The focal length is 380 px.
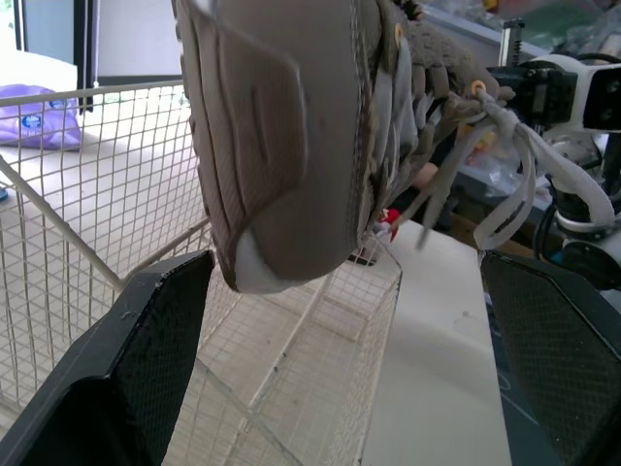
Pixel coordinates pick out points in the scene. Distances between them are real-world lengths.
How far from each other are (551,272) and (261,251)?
61mm

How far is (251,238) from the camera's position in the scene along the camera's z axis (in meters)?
0.084

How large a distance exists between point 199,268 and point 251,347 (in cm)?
32.2

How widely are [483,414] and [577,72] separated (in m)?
0.350

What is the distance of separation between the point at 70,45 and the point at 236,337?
0.861m

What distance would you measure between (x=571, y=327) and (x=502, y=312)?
0.081 ft

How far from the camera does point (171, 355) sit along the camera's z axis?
0.073 m

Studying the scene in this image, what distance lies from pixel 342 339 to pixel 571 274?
0.385m

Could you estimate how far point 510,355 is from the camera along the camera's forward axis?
0.284 feet

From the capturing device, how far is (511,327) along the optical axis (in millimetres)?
86

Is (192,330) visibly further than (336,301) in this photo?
No

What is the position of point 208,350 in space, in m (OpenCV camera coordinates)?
(-0.096, 0.115, 0.362)

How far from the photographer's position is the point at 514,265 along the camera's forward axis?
8.7 centimetres

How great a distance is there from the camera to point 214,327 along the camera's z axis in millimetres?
388

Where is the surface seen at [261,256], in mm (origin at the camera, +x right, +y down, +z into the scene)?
(-11, 6, 86)

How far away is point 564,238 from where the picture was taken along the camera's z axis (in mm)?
417

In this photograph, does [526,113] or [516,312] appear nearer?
[516,312]

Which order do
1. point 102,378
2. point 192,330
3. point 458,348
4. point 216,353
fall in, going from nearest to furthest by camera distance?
point 102,378, point 192,330, point 216,353, point 458,348

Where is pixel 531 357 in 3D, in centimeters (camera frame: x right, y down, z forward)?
(4.6, 2.7, 7.8)

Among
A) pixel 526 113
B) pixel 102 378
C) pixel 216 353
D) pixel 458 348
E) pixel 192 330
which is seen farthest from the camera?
pixel 458 348

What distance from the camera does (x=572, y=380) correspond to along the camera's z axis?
6.6 cm

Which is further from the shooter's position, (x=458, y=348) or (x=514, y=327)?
(x=458, y=348)

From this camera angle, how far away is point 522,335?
3.19 inches
